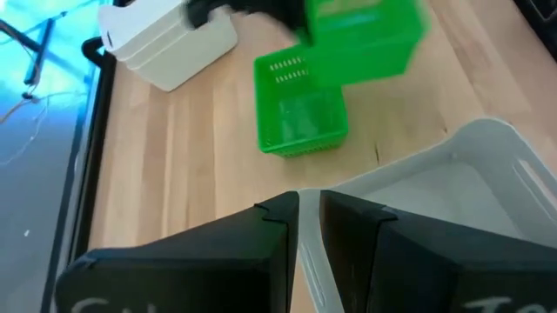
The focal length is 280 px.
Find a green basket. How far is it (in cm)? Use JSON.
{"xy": [302, 121], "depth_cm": 39.7}
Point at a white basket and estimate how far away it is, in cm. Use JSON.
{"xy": [476, 183], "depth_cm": 29.8}
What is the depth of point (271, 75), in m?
0.388
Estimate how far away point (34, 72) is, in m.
2.323
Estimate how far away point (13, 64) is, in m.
2.442
